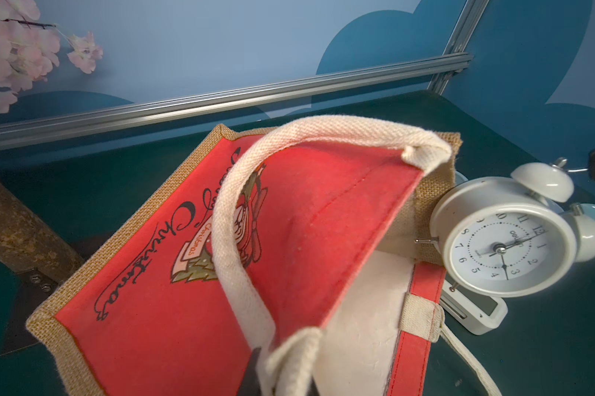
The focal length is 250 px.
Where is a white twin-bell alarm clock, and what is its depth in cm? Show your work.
Position in the image: (507, 244)
Opposite edges: (479, 178), (547, 286)
Apparent size = √((547 − 479)² + (286 − 178)²) = 128 px
True size ≈ 8.9 cm
Distance from the camera = focal length × true size ÷ apparent size = 250 × 8.9 ÷ 128 = 17.4 cm
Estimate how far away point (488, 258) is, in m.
0.188
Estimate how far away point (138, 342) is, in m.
0.162
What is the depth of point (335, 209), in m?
0.094
